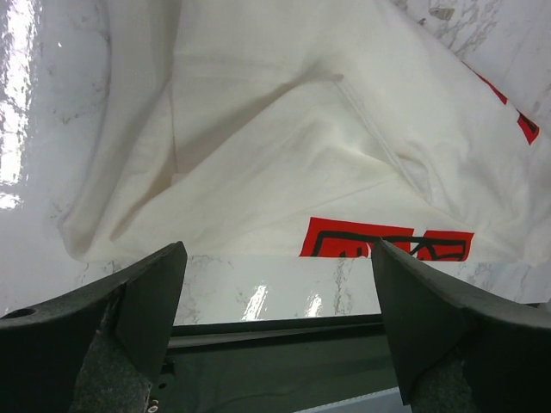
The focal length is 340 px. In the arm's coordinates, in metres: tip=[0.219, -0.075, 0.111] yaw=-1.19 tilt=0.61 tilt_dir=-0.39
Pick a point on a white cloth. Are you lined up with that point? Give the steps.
White cloth: pixel (303, 109)
Spot straight below the gripper: (212, 176)
Offset right in the picture ≈ 0.071 m
Offset up in the picture ≈ 0.040 m
Picture right, in the arm's axes = (cos(yaw), sin(yaw)) = (cos(-1.19), sin(-1.19)) = (0.372, -0.928)
Picture up, in the arm's axes = (-sin(yaw), cos(yaw)) = (0.928, 0.372)
Move = offset right × picture right + offset up × picture up = 0.071 × (0.372, -0.928) + 0.040 × (0.928, 0.372) = (0.064, -0.051) m
Goal = tip + move = (0.219, -0.075) + (0.064, -0.051) = (0.283, -0.126) m
Length of the move = √(0.064² + (-0.051)²) = 0.082 m
Lined up (within 0.02 m)? 0.082 ≥ 0.02, so no
